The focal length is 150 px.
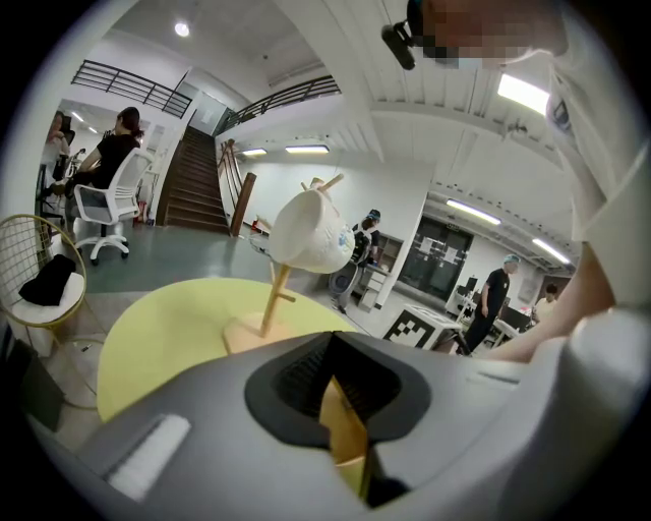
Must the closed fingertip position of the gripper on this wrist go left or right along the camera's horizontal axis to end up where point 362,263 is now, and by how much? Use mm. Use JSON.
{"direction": "right", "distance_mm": 457}

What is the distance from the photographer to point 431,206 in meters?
3.556

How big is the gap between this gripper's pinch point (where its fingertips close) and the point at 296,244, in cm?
10.9

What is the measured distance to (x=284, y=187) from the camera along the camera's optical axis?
3.721 m

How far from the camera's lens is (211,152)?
11.139 ft

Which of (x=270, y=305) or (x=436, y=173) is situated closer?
(x=270, y=305)

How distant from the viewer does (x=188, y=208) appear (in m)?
2.110

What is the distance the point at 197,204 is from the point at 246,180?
1.056 m

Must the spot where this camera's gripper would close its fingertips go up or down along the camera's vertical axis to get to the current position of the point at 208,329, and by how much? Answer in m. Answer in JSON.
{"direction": "down", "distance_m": 0.088}

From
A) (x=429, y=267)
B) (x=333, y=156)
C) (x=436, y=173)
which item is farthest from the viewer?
(x=429, y=267)

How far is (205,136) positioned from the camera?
11.695 ft

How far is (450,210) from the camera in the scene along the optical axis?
3220 mm

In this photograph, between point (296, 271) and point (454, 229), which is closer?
point (296, 271)

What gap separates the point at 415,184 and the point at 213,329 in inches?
124.12

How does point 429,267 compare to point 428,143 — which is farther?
point 429,267

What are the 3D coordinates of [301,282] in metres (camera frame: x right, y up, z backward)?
(-0.346, -0.312, -2.015)

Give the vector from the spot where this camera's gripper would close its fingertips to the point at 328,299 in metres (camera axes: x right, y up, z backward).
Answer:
(0.000, -0.568, -2.181)

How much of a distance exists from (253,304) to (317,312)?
0.691 ft

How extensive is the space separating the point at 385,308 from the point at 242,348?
2.962m

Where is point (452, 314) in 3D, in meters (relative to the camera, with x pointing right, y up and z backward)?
(3.786, -1.703, -3.755)

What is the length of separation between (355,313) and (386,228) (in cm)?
156.3

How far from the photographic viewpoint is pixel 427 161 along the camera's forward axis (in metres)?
2.176

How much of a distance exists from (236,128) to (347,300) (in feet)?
16.978

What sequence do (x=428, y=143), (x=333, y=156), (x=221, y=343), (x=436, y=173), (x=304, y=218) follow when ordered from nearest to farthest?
(x=304, y=218) → (x=221, y=343) → (x=428, y=143) → (x=436, y=173) → (x=333, y=156)

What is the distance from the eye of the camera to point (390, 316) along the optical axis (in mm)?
2505

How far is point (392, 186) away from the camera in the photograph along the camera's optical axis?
255.3cm

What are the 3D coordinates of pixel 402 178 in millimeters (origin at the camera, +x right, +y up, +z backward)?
(1373, 1482, -2468)
